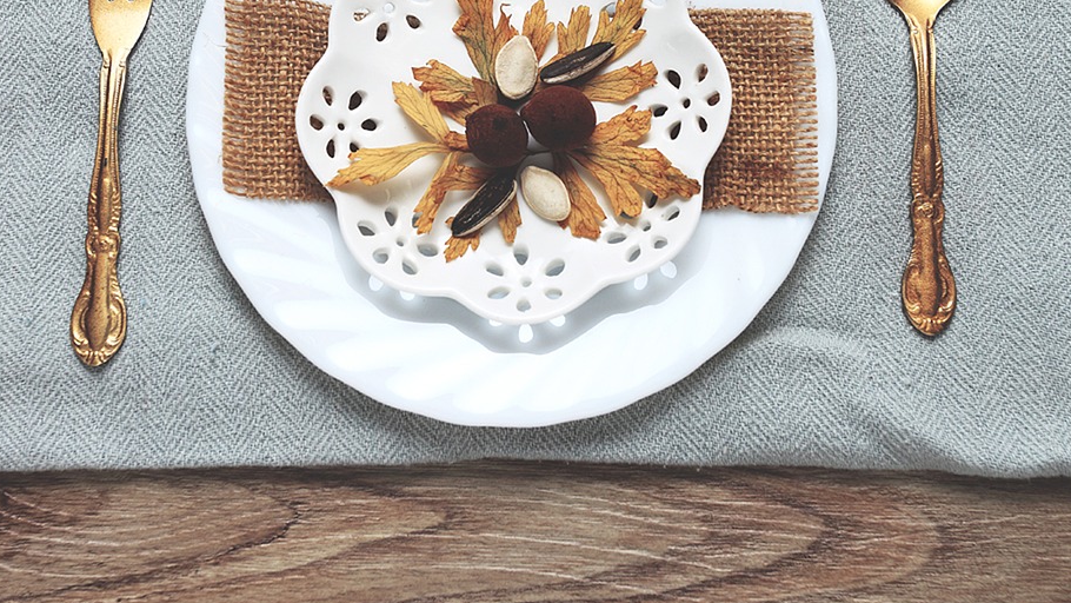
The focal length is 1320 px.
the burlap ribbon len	17.6 cm
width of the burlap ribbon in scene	5.9 cm
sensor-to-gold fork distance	41.4 cm
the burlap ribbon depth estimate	39.8 cm
